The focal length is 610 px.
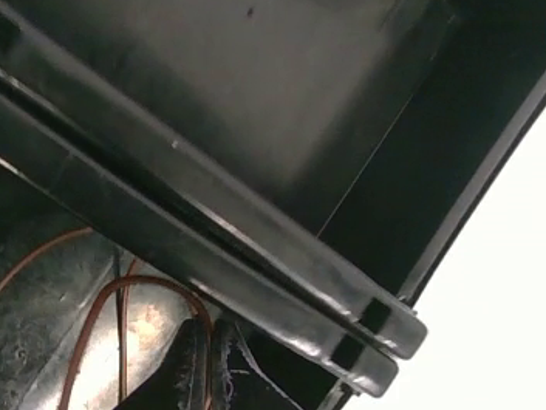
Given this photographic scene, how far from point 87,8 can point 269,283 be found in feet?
0.322

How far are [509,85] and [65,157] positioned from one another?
0.479 ft

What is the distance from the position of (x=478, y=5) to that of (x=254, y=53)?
2.94 inches

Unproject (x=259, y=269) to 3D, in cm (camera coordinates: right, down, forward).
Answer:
(-0.3, 1.2, 11.3)

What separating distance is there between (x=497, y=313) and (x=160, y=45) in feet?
0.592

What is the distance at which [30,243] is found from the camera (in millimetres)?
167

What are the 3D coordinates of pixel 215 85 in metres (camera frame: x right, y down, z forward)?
(-0.018, -0.036, 0.185)

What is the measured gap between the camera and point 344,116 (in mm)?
207

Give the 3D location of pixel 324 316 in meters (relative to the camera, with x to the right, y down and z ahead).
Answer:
(0.010, 0.023, 0.122)

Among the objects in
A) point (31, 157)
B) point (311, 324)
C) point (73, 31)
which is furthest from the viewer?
point (73, 31)

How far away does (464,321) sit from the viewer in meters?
0.255

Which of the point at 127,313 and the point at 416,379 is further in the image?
the point at 416,379

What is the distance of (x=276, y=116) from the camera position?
0.196 metres

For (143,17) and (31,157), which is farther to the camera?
(143,17)

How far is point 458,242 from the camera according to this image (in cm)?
24.5

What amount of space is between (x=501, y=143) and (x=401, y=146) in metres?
0.033

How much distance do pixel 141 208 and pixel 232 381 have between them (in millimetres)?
33

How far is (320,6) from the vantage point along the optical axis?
0.641 feet

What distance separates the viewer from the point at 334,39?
0.200 metres

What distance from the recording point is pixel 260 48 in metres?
0.189

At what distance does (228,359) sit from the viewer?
11.2 cm

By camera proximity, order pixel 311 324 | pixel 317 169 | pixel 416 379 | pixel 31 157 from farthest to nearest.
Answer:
pixel 416 379 → pixel 317 169 → pixel 311 324 → pixel 31 157

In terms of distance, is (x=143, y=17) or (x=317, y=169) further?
(x=317, y=169)
